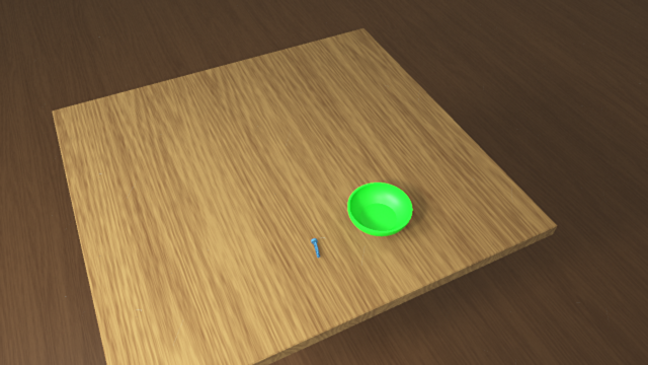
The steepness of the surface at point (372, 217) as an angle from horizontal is 0°.
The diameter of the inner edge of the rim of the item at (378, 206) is 11.2 cm.
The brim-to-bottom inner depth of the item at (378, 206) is 3.2 cm.
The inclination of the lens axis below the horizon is 48°.
